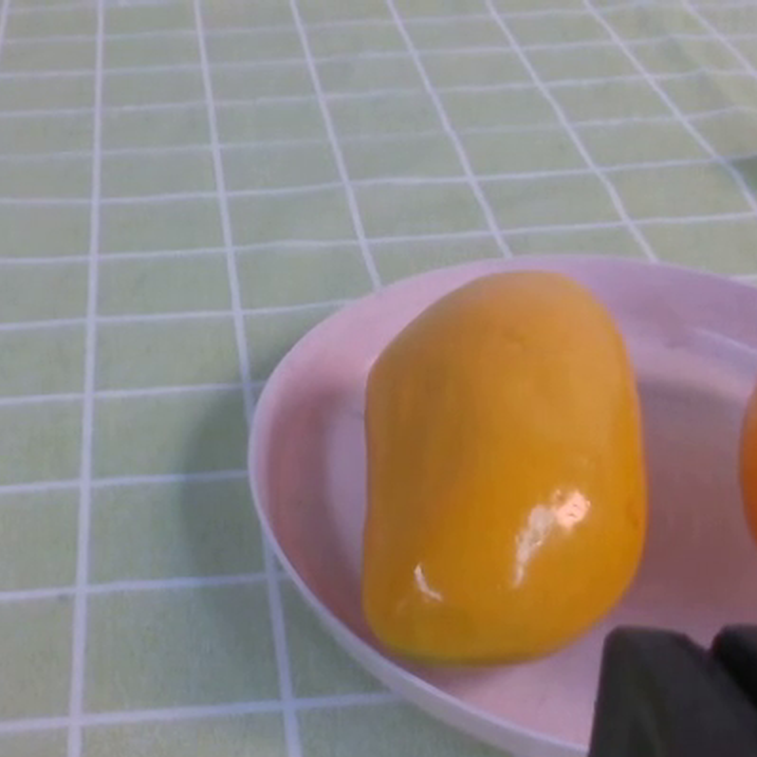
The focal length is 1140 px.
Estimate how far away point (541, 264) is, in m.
0.358
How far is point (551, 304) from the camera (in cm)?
26.8
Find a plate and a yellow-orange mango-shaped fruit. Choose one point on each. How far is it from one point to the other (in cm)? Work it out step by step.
Plate: pixel (695, 327), depth ≈ 35.0 cm
Yellow-orange mango-shaped fruit: pixel (505, 526), depth ≈ 22.7 cm
Offset in the image plane ≈ 10.0 cm
Depth offset = 35.0 - 22.7 = 12.3 cm
Total distance = sqrt(offset in the image plane^2 + depth offset^2) = sqrt(10.0^2 + 12.3^2) = 15.9 cm
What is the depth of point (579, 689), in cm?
25.9
